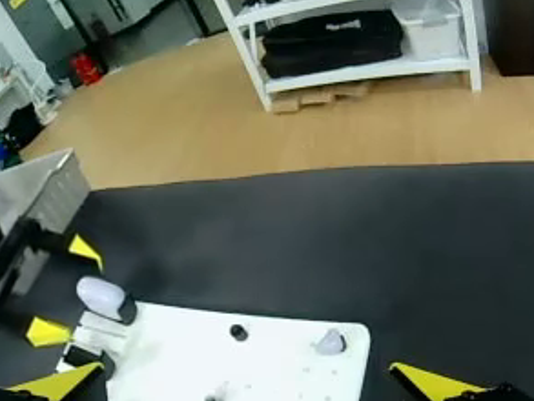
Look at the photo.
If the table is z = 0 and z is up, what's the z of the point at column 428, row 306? It's 0.0 centimetres up.
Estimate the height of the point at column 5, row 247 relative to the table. It's 11.6 centimetres up.
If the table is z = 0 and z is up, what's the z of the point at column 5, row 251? Its height is 11.4 centimetres.
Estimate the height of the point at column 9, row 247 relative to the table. Its height is 11.2 centimetres.
